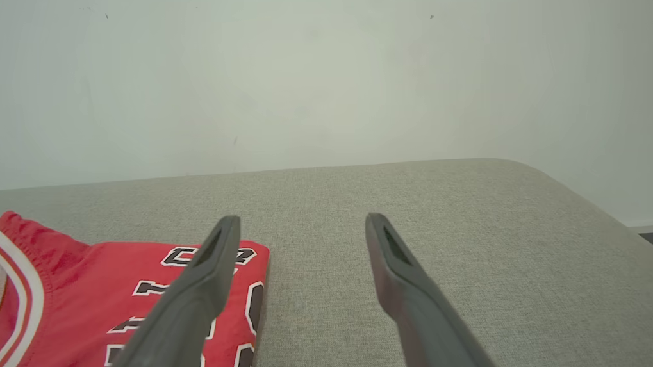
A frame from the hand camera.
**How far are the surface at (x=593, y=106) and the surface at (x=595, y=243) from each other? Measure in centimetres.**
48.7 centimetres

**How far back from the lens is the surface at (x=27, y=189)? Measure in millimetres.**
466 millimetres

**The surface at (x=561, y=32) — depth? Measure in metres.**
0.596 metres

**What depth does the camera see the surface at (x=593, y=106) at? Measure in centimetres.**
64.8 centimetres

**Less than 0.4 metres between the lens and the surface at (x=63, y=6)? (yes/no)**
no

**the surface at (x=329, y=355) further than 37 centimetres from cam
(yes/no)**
no

